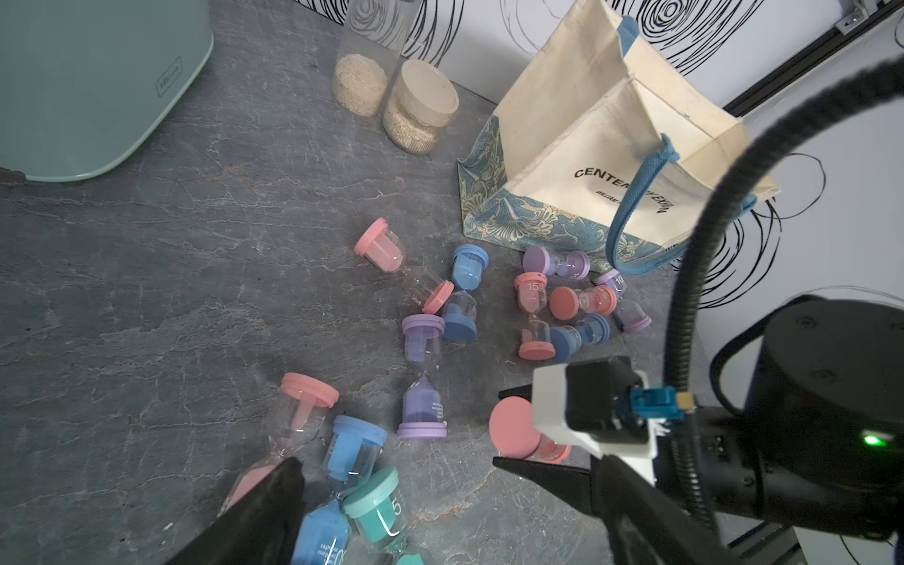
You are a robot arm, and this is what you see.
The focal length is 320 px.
Question: Advance the TCP 700 mm along its approach direction: would it remain short of the canvas bag at (604,151)?
Answer: nope

Question: On which side, left or right, of the fingers is the canvas bag at (604,151)? Use a full sentence.
Answer: The side of the gripper that the canvas bag at (604,151) is on is the right.

Question: How far is the canvas bag at (604,151) from the tool's pointing line, up or down, in the wrist camera image? Use a full sentence.
Answer: According to the wrist camera, the canvas bag at (604,151) sits relative to the claw's center line at 56 mm up.

